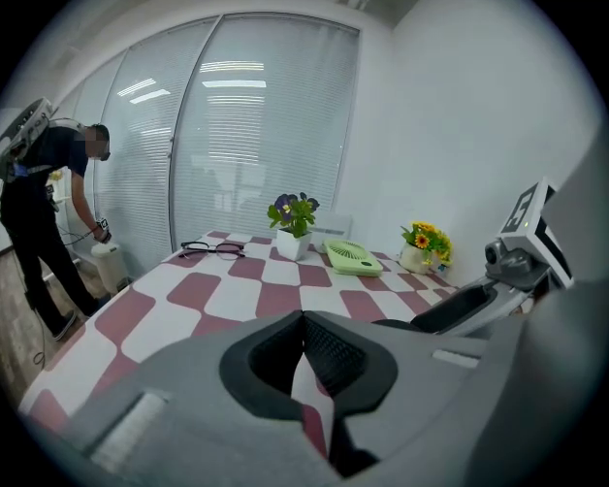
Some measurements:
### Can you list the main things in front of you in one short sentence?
I can see a pair of glasses, two pots of flowers, a green fan-like device, a checked tablecloth, window blinds and a person.

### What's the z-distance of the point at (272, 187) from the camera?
82.4 cm

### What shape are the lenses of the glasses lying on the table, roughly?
Rounded rectangles

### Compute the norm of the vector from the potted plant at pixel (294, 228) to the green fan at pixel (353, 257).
16.1 cm

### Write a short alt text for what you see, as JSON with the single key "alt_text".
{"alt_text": "Fisheye view past a gripper of a checked tabletop with flowers and glasses, while a person bends over at the left."}

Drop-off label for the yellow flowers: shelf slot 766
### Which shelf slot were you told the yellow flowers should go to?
The yellow flowers should go to shelf slot 766.

